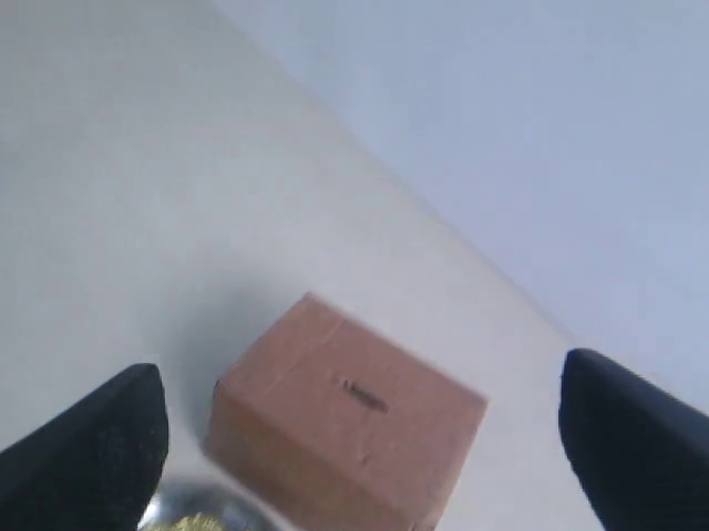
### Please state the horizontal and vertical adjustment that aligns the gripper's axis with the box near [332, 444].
14 millimetres left; 216 millimetres down.

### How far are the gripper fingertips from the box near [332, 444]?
Roughly 323 millimetres.

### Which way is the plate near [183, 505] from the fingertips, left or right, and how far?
140 millimetres left.

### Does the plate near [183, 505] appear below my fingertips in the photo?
Yes.

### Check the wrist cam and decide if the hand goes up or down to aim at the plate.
Down.

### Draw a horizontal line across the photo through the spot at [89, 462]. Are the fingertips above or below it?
Above.

